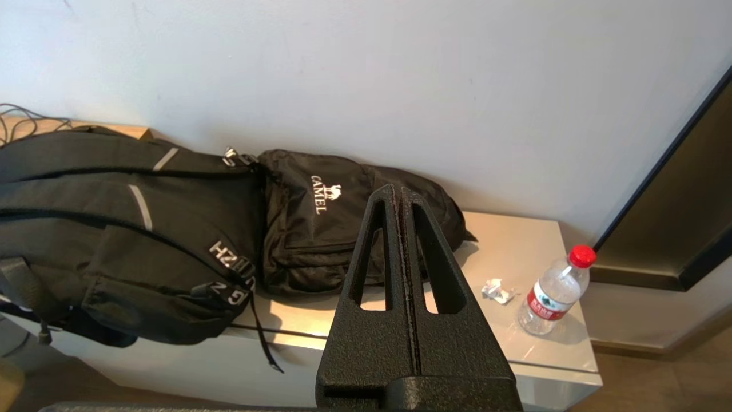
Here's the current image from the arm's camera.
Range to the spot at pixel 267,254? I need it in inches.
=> 26.1 inches.
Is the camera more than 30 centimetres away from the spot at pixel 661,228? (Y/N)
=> Y.
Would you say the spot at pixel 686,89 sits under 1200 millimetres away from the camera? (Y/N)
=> Y.
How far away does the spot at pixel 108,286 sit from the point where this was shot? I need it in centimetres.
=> 48.4 centimetres.
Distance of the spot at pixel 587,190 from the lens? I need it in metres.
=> 0.754 metres.
